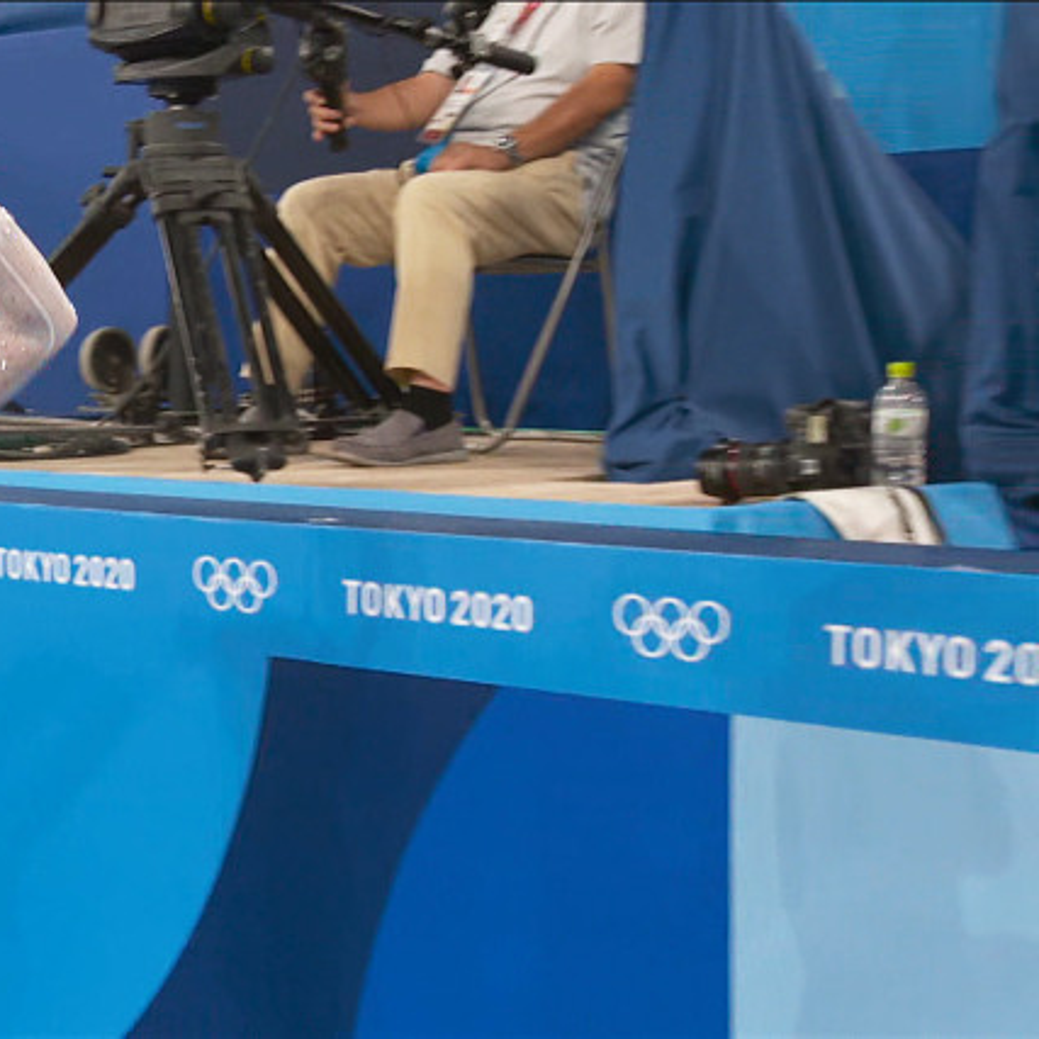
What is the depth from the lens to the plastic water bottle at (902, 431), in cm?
730.9
